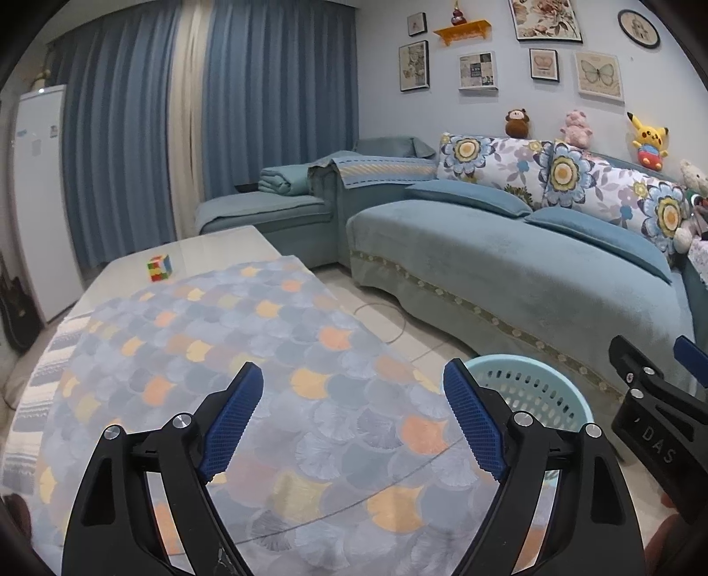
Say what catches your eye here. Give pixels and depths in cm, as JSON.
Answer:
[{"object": "patterned tablecloth", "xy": [221, 355], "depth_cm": 35.2}, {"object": "table", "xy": [213, 248], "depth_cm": 82.9}]

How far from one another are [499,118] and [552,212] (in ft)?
2.871

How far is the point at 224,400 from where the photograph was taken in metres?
0.078

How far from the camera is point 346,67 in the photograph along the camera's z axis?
2.042 meters

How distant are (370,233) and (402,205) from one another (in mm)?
209

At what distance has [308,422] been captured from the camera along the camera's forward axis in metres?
0.258

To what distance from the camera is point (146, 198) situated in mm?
1596

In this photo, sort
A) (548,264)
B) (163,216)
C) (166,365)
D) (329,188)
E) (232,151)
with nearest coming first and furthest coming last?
1. (166,365)
2. (548,264)
3. (329,188)
4. (163,216)
5. (232,151)

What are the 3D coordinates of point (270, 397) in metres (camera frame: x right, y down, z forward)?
(-0.097, 0.120, 0.288)

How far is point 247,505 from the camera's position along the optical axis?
0.545 ft

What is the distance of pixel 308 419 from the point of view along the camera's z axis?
261 millimetres

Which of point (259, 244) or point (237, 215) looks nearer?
point (259, 244)

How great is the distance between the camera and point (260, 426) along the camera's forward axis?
250 millimetres

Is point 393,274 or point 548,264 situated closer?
point 548,264

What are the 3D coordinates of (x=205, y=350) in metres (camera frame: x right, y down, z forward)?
(-0.223, 0.085, 0.358)

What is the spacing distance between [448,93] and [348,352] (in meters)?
2.006

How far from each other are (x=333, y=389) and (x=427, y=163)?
1582mm

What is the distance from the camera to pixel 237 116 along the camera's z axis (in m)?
1.778
